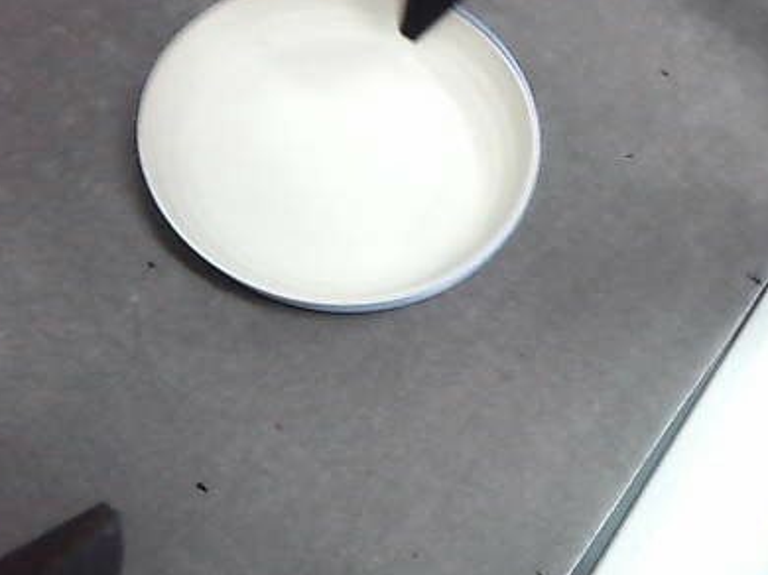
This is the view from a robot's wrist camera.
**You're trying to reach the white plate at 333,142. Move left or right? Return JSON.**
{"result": "left"}

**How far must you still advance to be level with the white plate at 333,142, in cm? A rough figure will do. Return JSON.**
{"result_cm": 40}

